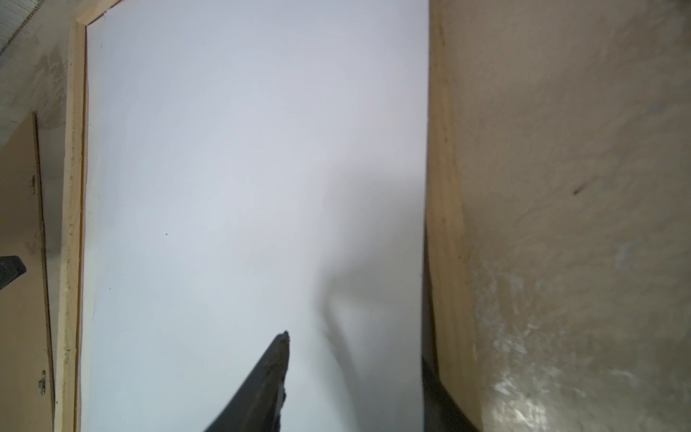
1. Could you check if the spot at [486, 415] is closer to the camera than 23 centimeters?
Yes.
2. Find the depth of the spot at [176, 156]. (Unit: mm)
176
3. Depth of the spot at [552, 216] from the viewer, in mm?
101
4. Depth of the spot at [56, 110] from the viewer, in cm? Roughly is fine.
29
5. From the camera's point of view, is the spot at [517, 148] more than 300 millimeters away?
No.
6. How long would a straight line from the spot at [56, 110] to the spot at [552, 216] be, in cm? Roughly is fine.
49
